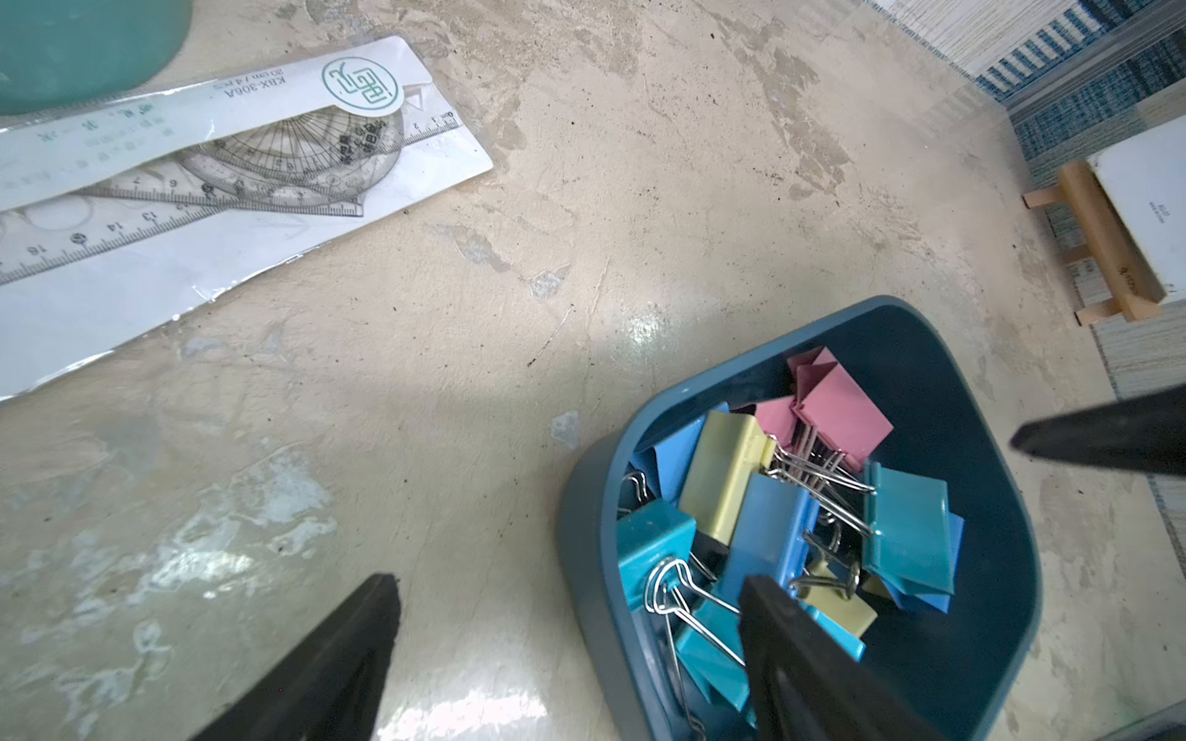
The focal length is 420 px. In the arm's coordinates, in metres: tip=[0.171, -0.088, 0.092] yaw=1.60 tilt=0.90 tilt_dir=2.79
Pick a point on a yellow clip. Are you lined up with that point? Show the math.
Yellow clip: pixel (735, 449)
Where the gripper would land, going straight down: (496, 566)
Offset right in the picture: about 0.087 m
Offset up in the picture: about 0.041 m
Picture right, in the arm's axes = (cos(yaw), sin(yaw)) = (cos(1.60), sin(1.60)) = (-0.029, 1.000)
Picture up, in the arm's axes = (-sin(yaw), cos(yaw)) = (-1.000, -0.029)
Move = offset right * picture right + offset up * picture up = 0.087 * (-0.029, 1.000) + 0.041 * (-1.000, -0.029) = (-0.044, 0.086) m
Target = tip + move = (0.171, -0.088) + (-0.044, 0.086) = (0.127, -0.002) m
Distance to move = sqrt((-0.044)^2 + 0.086^2) = 0.097 m
Lined up (within 0.02 m)? 0.097 >= 0.02, so no
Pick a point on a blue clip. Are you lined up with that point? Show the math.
Blue clip: pixel (780, 510)
Where the gripper would land, going straight down: (496, 566)
Offset right in the picture: about 0.099 m
Offset up in the picture: about 0.018 m
Picture right, in the arm's axes = (cos(yaw), sin(yaw)) = (cos(1.60), sin(1.60)) = (-0.029, 1.000)
Picture up, in the arm's axes = (-sin(yaw), cos(yaw)) = (-1.000, -0.029)
Move = offset right * picture right + offset up * picture up = 0.099 * (-0.029, 1.000) + 0.018 * (-1.000, -0.029) = (-0.021, 0.098) m
Target = tip + move = (0.171, -0.088) + (-0.021, 0.098) = (0.150, 0.010) m
Distance to move = sqrt((-0.021)^2 + 0.098^2) = 0.100 m
Lined up (within 0.02 m)? 0.100 >= 0.02, so no
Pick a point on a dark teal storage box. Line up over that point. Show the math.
Dark teal storage box: pixel (949, 659)
Where the gripper would land, going straight down: (496, 566)
Offset right in the picture: about 0.199 m
Offset up in the picture: about -0.042 m
Picture right, in the arm's axes = (cos(yaw), sin(yaw)) = (cos(1.60), sin(1.60)) = (-0.029, 1.000)
Picture up, in the arm's axes = (-sin(yaw), cos(yaw)) = (-1.000, -0.029)
Move = offset right * picture right + offset up * picture up = 0.199 * (-0.029, 1.000) + (-0.042) * (-1.000, -0.029) = (0.036, 0.200) m
Target = tip + move = (0.171, -0.088) + (0.036, 0.200) = (0.207, 0.112) m
Distance to move = sqrt(0.036^2 + 0.200^2) = 0.203 m
Lined up to begin with (within 0.02 m)? 0.203 >= 0.02, so no
